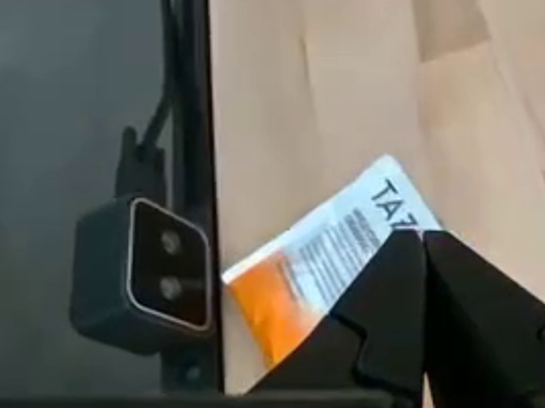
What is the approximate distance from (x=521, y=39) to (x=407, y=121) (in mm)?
58

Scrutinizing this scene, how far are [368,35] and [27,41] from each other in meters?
1.995

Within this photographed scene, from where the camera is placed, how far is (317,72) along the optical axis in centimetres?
30.0

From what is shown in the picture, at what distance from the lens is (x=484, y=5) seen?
0.883 ft

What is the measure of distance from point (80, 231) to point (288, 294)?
79 mm

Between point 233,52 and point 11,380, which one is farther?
point 11,380

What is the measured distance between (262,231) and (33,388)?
1.363m

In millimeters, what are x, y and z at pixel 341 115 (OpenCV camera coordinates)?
(31, -39, 283)

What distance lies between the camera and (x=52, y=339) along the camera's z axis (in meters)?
1.525

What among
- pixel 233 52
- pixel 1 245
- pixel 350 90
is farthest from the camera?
pixel 1 245

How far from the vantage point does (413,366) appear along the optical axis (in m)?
0.063

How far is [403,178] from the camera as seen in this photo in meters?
0.255

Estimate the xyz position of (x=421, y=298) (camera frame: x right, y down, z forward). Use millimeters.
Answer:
(18, 11, 79)

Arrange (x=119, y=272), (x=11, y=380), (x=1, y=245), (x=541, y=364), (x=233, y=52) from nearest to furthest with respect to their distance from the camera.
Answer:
(x=541, y=364), (x=119, y=272), (x=233, y=52), (x=11, y=380), (x=1, y=245)

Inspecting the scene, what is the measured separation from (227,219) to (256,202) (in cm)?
1.5

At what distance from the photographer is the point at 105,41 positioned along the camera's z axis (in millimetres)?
1887

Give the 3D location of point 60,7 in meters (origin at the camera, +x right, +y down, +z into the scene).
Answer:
(-0.643, -0.608, 2.076)

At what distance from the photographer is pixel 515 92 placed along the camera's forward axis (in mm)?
246

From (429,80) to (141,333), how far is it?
149 mm

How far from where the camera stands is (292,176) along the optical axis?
0.930ft

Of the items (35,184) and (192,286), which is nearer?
(192,286)

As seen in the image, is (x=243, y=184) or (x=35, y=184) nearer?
(x=243, y=184)

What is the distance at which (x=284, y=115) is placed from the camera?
29.9 cm
